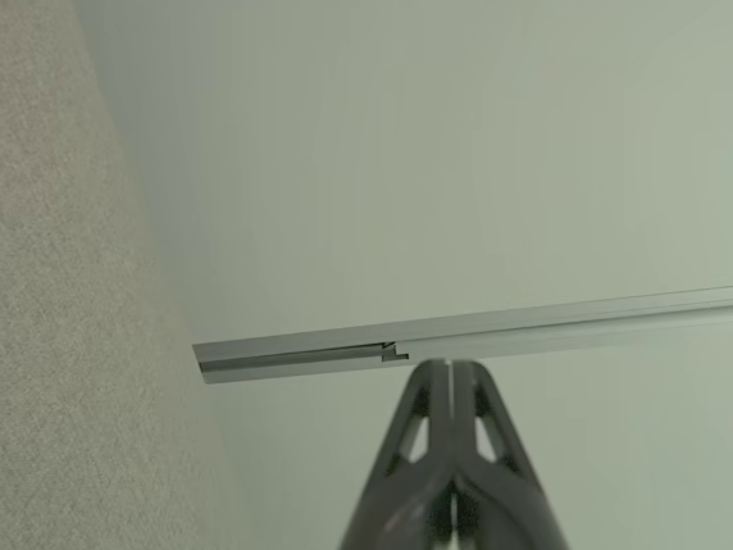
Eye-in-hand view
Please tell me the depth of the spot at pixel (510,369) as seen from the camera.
I'd estimate 77.5 cm.
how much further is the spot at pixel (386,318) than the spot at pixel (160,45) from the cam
The spot at pixel (386,318) sits 12.7 cm further back.
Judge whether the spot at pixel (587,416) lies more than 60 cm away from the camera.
yes
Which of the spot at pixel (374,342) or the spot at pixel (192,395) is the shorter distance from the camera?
The spot at pixel (192,395).
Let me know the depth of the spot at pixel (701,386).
77.1 cm from the camera.
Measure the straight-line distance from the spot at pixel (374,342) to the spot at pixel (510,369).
My estimate is 17.5 cm.
